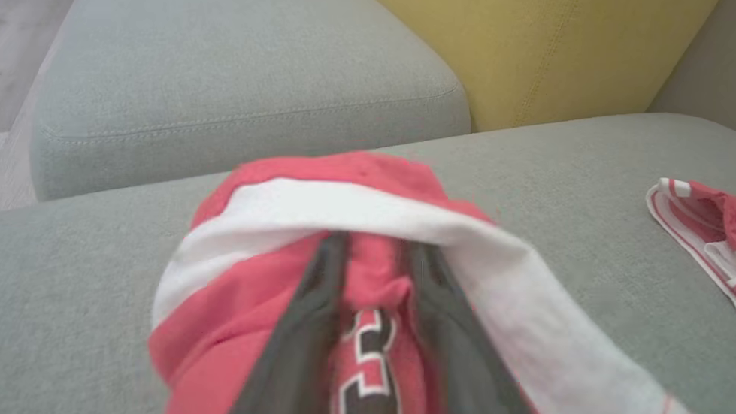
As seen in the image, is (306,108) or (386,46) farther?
(386,46)

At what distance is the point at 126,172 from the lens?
15.16 inches

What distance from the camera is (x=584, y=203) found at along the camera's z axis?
0.28 m

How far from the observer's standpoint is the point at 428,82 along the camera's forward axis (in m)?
0.51

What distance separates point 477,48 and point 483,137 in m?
0.26

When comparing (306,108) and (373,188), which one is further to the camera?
(306,108)

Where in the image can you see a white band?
(345, 207)

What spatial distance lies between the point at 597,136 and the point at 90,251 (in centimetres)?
46.3

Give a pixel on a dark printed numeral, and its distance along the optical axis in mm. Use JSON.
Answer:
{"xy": [368, 376], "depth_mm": 71}

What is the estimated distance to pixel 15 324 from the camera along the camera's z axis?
183 mm

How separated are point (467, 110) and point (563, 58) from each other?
143 mm

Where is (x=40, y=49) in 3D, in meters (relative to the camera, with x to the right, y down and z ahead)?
(-1.078, -0.521, 1.189)

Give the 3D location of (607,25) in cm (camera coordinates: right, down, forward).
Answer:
(29.5, -22.4, 44.0)

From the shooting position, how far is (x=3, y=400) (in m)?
0.16

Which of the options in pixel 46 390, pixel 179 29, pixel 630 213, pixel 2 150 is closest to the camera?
pixel 46 390

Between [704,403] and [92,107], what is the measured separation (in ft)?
1.80

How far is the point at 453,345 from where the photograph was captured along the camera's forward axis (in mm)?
69

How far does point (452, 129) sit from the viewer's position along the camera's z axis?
53.6 centimetres

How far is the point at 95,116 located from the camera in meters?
0.38
